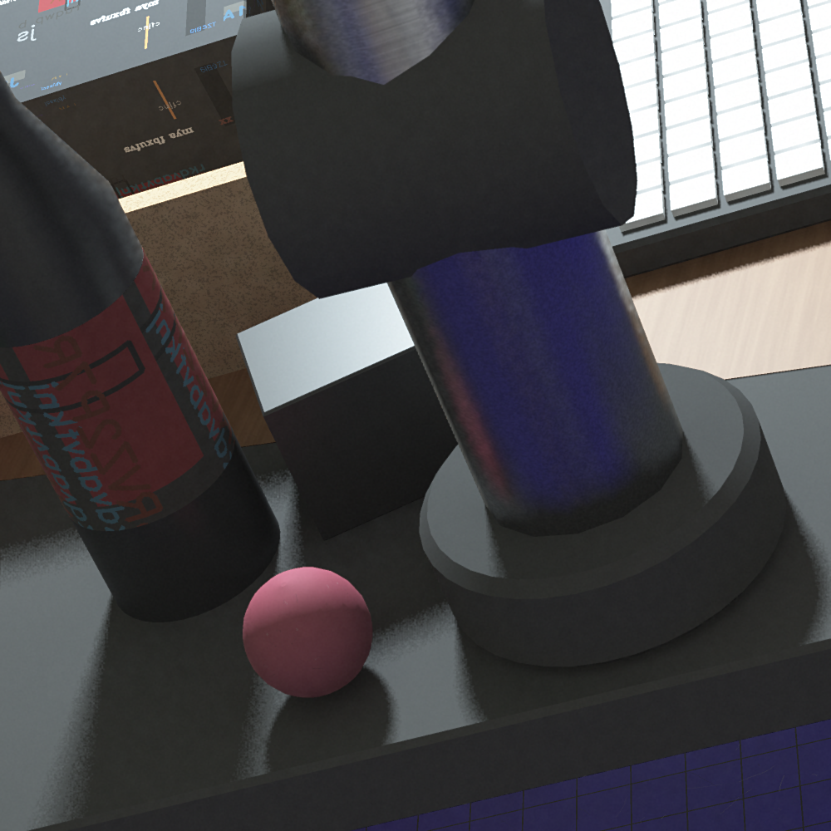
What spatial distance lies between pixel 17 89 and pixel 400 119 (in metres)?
0.398

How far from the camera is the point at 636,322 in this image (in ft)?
2.775

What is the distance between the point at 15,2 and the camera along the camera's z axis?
3.861 feet

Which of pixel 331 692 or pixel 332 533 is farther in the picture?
pixel 332 533

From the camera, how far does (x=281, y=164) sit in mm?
779

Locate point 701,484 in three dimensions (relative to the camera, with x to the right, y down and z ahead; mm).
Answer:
(83, 20, 850)

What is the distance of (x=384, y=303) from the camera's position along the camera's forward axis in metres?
0.953

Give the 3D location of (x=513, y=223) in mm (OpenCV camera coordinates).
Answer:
(26, -51, 781)

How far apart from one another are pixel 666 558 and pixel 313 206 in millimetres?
148

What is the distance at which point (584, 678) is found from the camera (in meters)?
0.855

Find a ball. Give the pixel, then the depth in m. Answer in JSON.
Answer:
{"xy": [307, 632], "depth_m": 0.867}

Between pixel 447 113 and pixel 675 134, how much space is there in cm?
29.6

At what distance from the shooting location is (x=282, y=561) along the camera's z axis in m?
0.956

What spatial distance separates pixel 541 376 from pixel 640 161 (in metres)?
0.239

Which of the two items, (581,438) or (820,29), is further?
(820,29)

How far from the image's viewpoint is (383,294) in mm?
957

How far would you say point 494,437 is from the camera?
837 millimetres

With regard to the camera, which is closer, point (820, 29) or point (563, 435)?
point (563, 435)
